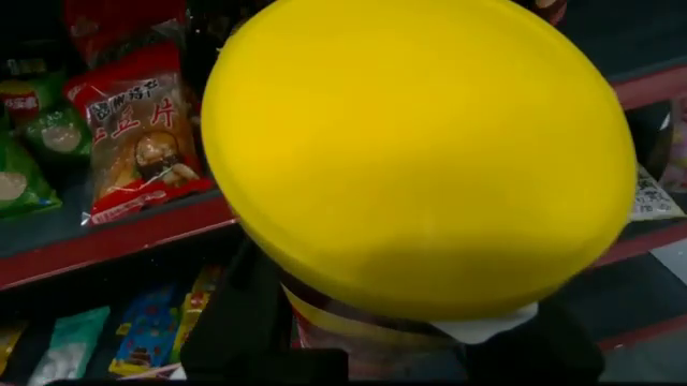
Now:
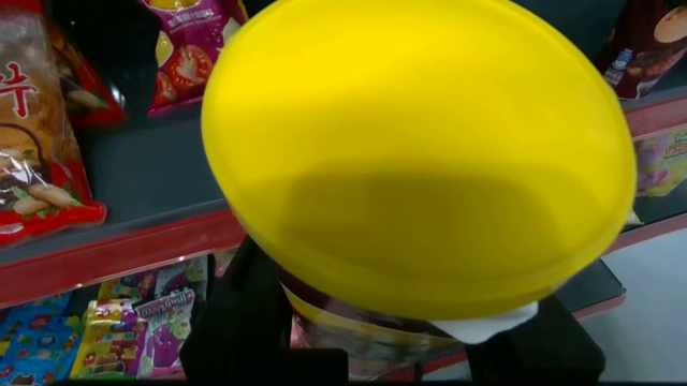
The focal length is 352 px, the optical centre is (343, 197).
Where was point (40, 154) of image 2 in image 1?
[177, 148]
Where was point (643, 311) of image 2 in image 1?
out of view
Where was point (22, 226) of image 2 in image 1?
[164, 193]
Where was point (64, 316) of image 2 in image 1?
[168, 307]
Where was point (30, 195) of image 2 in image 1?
[172, 171]
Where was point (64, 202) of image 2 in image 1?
[190, 175]
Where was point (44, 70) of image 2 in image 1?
[179, 102]
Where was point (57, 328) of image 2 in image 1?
[163, 315]
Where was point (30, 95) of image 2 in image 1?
[173, 115]
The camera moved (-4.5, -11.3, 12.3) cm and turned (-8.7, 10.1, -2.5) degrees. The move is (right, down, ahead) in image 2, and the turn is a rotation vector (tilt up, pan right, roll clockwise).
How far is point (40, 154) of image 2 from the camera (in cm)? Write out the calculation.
Same point in image 1: (177, 148)
Lens distortion: small
Corrected for the turn = (177, 148) rotated by (8.7, -10.1, 2.5) degrees = (89, 73)
Disparity in y = 73 − 154 = -81 px
Pixels from centre = 73 − 197 = -124 px
Depth = (focal length × move down − pixels from centre × move ahead) / disparity = (352 × (-11.3) − (-124) × 12.3) / (-81) = (-3977.6 − (-1525.2)) / (-81) = -2452.4 / (-81) = 30.3 cm
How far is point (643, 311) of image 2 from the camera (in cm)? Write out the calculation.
Same point in image 1: out of view, so can't triangulate
Depth ≈ 117.5 cm
